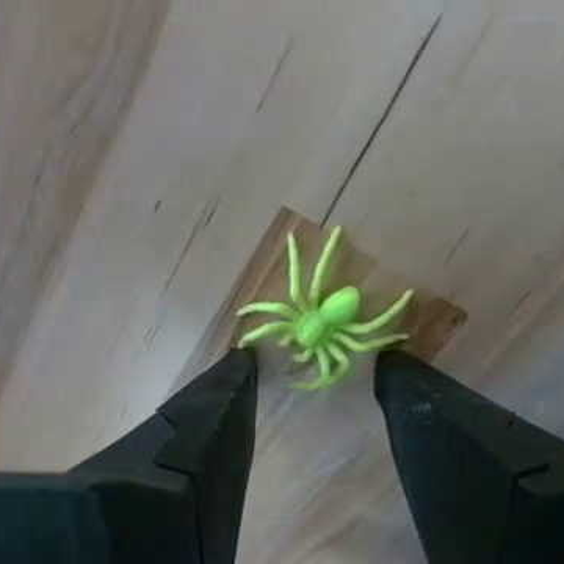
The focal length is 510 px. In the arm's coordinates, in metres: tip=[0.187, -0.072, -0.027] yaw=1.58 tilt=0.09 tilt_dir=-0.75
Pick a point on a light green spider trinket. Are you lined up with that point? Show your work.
Light green spider trinket: pixel (318, 320)
Where the gripper would land: (330, 374)
Offset right in the image ~ -0.003 m
Offset up in the image ~ 0.020 m
Image right, in the arm's axes = (cos(yaw), sin(yaw)) = (cos(1.58), sin(1.58)) = (-0.009, 1.000)
Image up, in the arm's axes = (-sin(yaw), cos(yaw)) = (-1.000, -0.009)
Move = offset right * image right + offset up * image up = -0.003 * (-0.009, 1.000) + 0.020 * (-1.000, -0.009) = (-0.020, -0.003) m
Target = tip + move = (0.187, -0.072) + (-0.020, -0.003) = (0.167, -0.075) m
Length of the move = sqrt((-0.020)**2 + (-0.003)**2) = 0.02022 m
Lined up (within 0.02 m)? 0.02022 >= 0.02, so no
